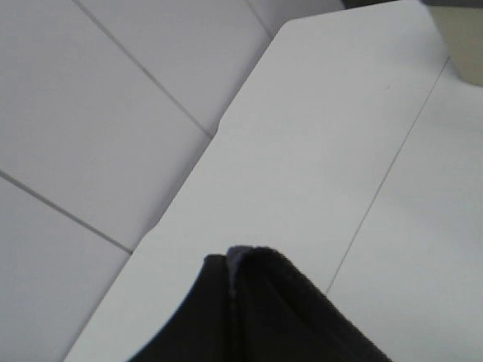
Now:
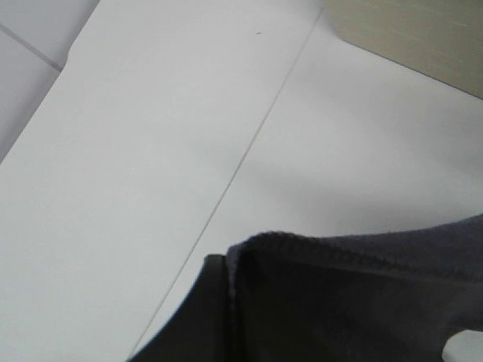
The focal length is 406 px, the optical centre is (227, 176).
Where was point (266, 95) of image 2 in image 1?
[400, 132]
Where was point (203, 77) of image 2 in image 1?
[340, 125]
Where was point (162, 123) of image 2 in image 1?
[305, 163]
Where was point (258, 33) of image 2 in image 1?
[387, 87]
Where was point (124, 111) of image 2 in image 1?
[271, 159]
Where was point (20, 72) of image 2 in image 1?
[184, 138]
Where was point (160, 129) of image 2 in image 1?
[303, 168]
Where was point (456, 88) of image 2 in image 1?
out of view
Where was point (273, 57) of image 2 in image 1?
[403, 103]
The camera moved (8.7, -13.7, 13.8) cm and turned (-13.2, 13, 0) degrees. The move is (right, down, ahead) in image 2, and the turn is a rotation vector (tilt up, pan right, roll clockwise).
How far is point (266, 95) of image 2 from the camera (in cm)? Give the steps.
Match in image 1: (400, 132)
Lens distortion: small
Without the rotation = (400, 132) rotated by (13.2, -13, 0) degrees = (305, 39)
Disparity in y = 39 − 95 = -56 px
Pixels from centre = 39 − 176 = -137 px
Depth = (focal length × move down − pixels from centre × move ahead) / disparity = (406 × (-13.7) − (-137) × 13.8) / (-56) = (-5562.2 − (-1890.6)) / (-56) = -3671.6 / (-56) = 65.6 cm
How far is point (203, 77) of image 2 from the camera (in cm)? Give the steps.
Match in image 1: (340, 125)
Lens distortion: small
Without the rotation = (340, 125) rotated by (13.2, -13, 0) degrees = (248, 29)
Disparity in y = 29 − 77 = -48 px
Pixels from centre = 29 − 176 = -147 px
Depth = (focal length × move down − pixels from centre × move ahead) / disparity = (406 × (-13.7) − (-147) × 13.8) / (-48) = (-5562.2 − (-2028.6)) / (-48) = -3533.6 / (-48) = 73.6 cm
